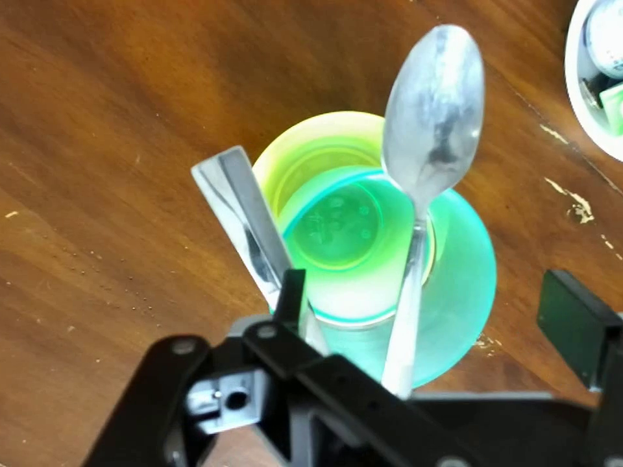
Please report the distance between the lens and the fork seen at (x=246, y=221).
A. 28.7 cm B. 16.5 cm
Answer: B
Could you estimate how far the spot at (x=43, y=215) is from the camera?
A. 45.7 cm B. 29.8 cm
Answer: B
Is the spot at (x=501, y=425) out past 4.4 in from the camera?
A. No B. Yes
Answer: A
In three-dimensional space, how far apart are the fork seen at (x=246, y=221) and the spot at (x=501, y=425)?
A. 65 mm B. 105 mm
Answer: B
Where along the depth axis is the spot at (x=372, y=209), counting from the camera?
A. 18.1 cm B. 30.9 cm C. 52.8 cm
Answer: B
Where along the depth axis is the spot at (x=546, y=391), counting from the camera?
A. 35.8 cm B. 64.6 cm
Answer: A
